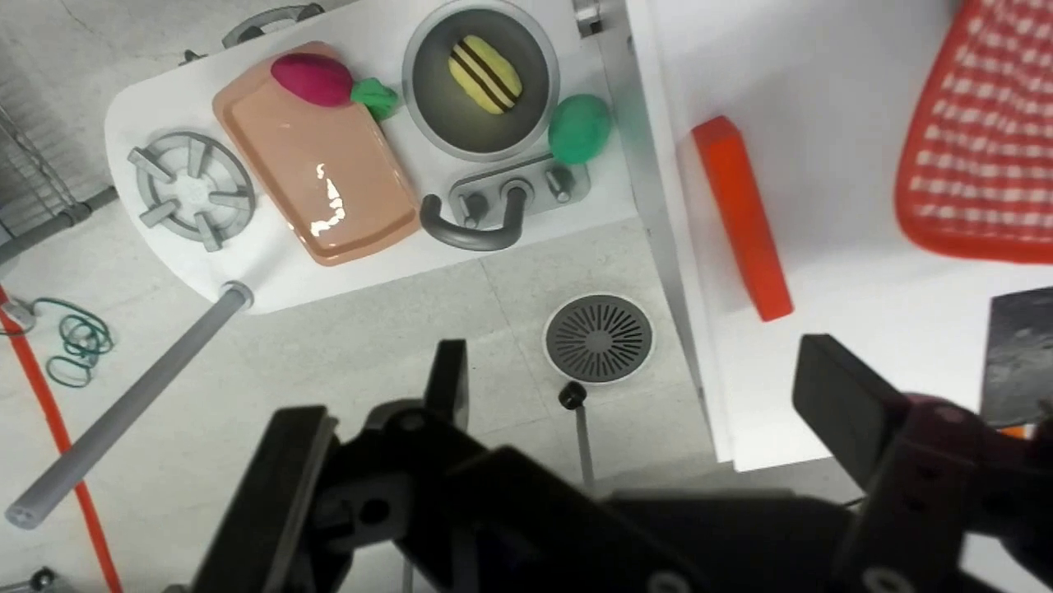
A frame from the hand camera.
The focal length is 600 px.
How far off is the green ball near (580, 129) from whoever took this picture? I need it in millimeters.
The green ball near (580, 129) is at a depth of 589 millimeters.
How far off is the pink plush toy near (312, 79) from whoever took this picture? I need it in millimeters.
The pink plush toy near (312, 79) is at a depth of 568 millimeters.
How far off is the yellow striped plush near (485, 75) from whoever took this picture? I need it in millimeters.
The yellow striped plush near (485, 75) is at a depth of 634 millimeters.
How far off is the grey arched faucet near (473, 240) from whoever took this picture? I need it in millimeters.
The grey arched faucet near (473, 240) is at a depth of 530 millimeters.
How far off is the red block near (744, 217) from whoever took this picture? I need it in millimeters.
The red block near (744, 217) is at a depth of 256 millimeters.
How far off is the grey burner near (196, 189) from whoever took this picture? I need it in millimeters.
The grey burner near (196, 189) is at a depth of 698 millimeters.
